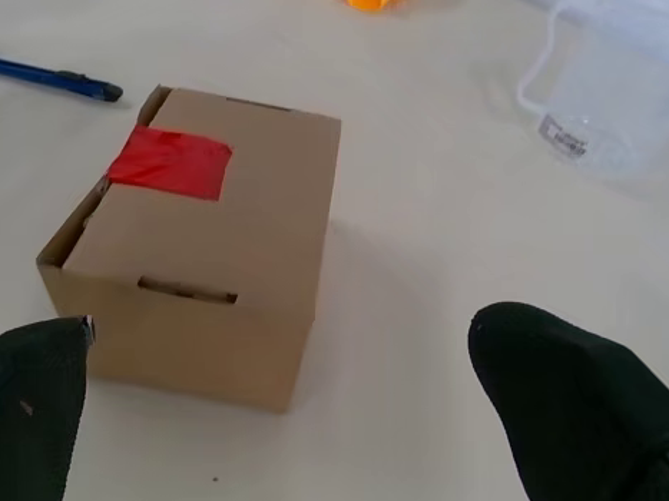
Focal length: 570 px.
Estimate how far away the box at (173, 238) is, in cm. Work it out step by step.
Real size ≈ 8.9 cm
Edge pixels: (69, 218), (320, 267)
Apparent size = √((320 − 69)² + (267 − 218)²) = 256 px
Depth = focal length × real size ÷ apparent size = 570 × 8.9 ÷ 256 = 19.8 cm
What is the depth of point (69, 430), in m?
0.089
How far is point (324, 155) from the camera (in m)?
0.244
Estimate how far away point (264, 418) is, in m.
0.231
